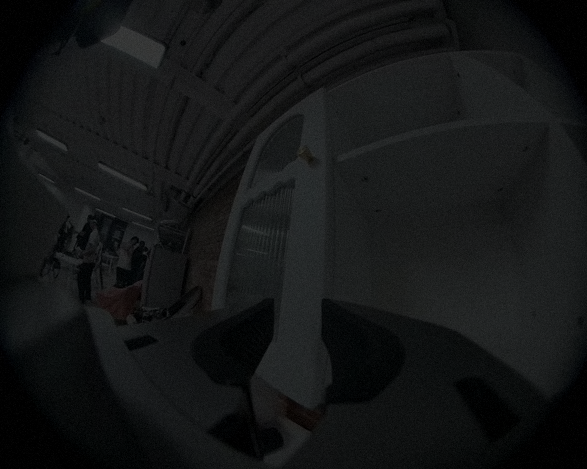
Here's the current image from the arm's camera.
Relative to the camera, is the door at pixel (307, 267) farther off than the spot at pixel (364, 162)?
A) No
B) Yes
A

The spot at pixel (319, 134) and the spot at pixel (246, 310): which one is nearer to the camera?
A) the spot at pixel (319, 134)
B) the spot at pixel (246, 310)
B

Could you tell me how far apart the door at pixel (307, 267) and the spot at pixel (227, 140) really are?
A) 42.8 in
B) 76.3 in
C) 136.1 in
B

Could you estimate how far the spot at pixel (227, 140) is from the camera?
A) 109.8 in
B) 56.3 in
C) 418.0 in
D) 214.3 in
B

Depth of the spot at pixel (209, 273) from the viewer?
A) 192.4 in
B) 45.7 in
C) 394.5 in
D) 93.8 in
B

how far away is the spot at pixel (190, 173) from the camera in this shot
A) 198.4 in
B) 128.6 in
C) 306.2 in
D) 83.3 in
D

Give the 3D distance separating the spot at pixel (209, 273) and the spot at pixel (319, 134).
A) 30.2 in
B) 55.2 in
B

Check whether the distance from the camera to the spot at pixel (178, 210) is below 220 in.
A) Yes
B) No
A

